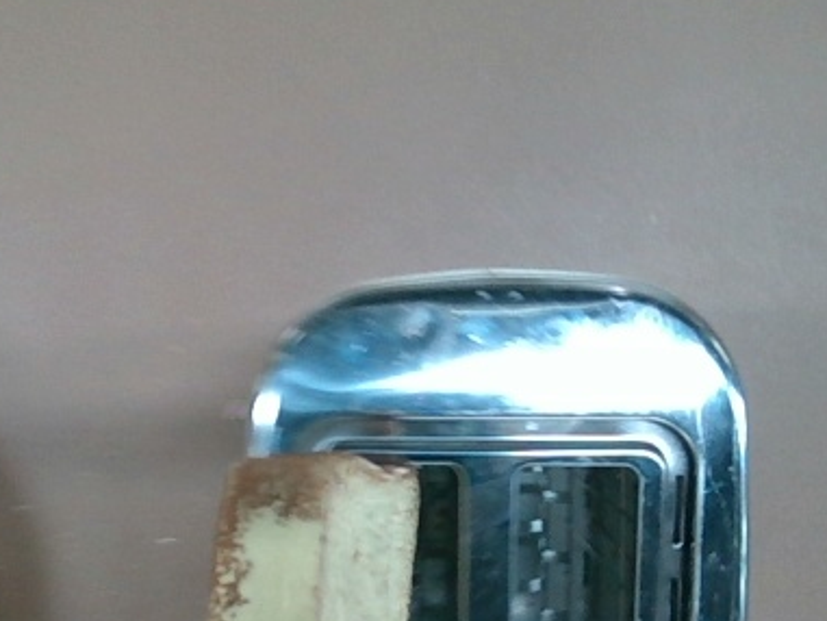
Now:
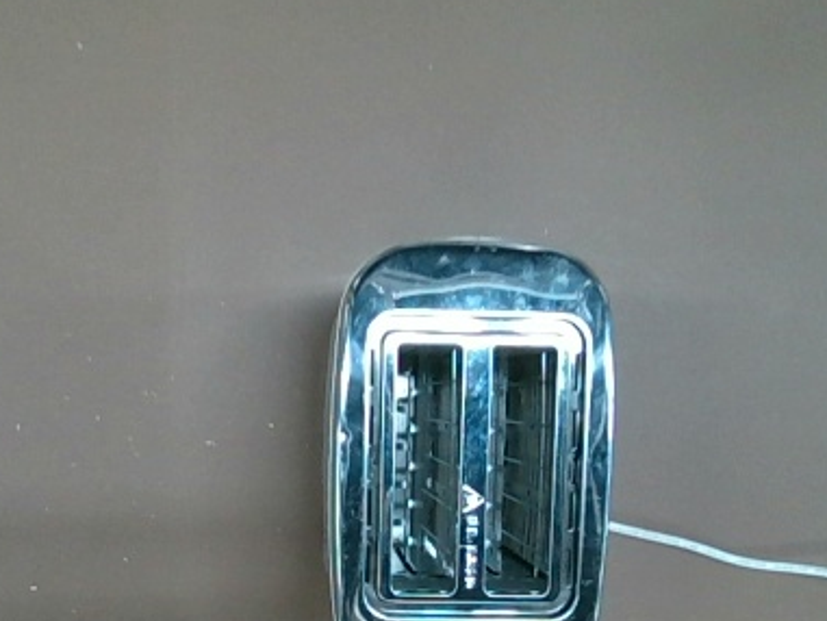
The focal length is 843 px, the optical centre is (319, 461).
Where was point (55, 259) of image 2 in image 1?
out of view
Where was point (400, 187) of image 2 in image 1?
[423, 165]
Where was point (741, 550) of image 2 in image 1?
out of view
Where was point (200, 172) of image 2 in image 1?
[137, 163]
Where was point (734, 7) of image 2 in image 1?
out of view
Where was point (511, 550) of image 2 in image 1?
out of view
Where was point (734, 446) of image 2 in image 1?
out of view
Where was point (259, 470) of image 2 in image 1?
hidden
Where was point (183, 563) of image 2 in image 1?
out of view
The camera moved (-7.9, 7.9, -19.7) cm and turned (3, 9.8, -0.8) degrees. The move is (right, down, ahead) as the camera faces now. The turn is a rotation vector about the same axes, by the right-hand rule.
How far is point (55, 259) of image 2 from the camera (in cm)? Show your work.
Match in image 1: out of view, so can't triangulate
Estimated depth: about 62.1 cm
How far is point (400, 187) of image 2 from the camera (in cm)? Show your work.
Match in image 1: (423, 165)
Lens distortion: small
With the camera's turn undone = (423, 165) rotated by (-3, -9.8, 0.8) degrees = (281, 216)
Shift in x = 281 - 400 = -119 px
Pixels from centre = 281 - 319 = -38 px
Depth = (focal length * move right - pixels from centre * move ahead) / shift = (843 * (-7.9) - (-38) * (-19.7)) / (-119) = (-6659.7 - 748.6) / (-119) = -7408.3 / (-119) = 62.3 cm
